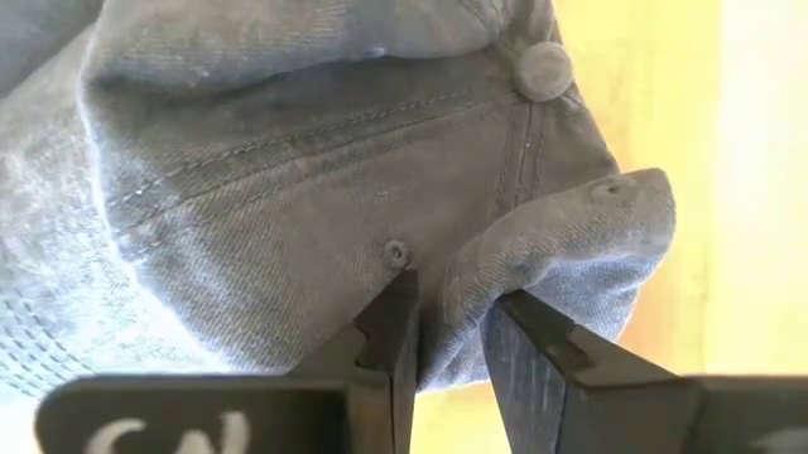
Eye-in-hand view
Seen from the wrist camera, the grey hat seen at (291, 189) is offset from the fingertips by 3.7 cm left.
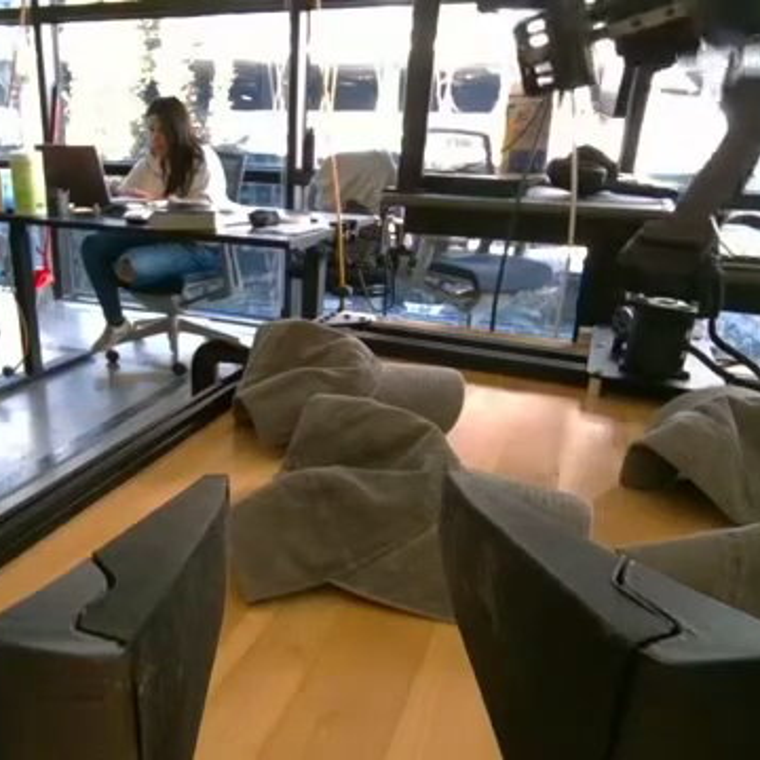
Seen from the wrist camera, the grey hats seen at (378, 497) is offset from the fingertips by 4.7 cm right.
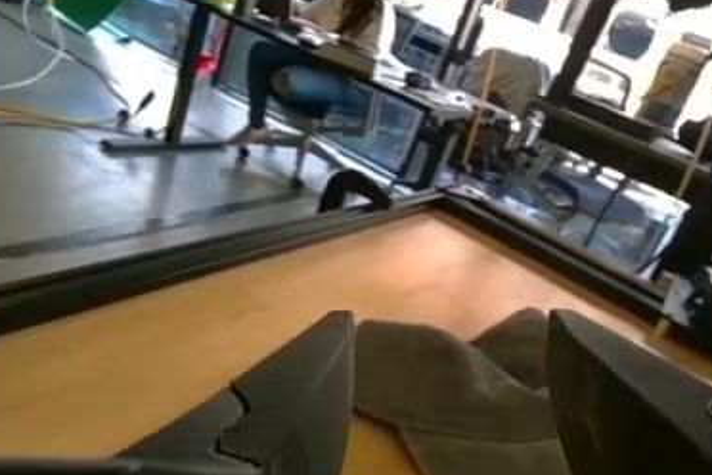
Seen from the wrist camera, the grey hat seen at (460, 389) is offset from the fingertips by 3.9 cm right.
